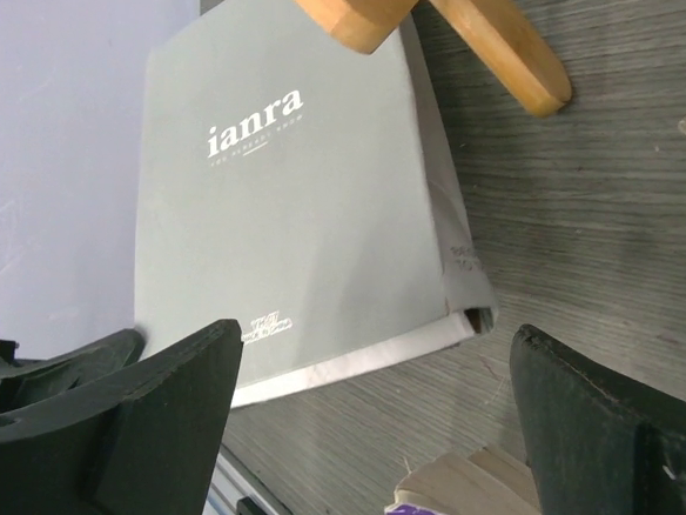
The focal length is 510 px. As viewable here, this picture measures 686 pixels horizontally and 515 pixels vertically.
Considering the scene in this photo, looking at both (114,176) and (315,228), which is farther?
(114,176)

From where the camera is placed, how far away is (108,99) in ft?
1.764

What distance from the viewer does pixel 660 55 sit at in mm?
176

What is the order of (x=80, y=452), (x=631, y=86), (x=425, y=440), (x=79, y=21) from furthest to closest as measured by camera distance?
(x=79, y=21), (x=425, y=440), (x=631, y=86), (x=80, y=452)

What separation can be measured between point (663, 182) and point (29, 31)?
0.539m

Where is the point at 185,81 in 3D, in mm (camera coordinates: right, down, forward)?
(-86, -96, 288)

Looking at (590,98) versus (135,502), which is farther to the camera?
(590,98)

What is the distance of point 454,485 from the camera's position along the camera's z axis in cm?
18.3

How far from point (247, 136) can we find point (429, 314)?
0.130m

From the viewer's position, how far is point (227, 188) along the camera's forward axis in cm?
23.9

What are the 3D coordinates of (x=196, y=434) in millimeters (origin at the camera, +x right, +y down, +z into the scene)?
(-33, 41, 118)

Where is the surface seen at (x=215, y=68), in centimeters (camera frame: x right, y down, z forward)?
(-6.6, -9.9, 27.4)

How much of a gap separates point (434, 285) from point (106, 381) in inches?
3.90

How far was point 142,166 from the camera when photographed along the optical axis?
28.8cm

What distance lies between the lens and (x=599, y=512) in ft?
0.280

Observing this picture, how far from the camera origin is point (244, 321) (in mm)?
208

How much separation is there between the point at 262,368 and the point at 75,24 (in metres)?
0.467

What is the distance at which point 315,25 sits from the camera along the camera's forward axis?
0.778ft

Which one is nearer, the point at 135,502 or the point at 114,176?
the point at 135,502

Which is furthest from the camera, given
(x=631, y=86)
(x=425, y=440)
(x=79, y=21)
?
(x=79, y=21)

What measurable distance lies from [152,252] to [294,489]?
0.242m

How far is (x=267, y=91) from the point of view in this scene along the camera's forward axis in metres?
0.243
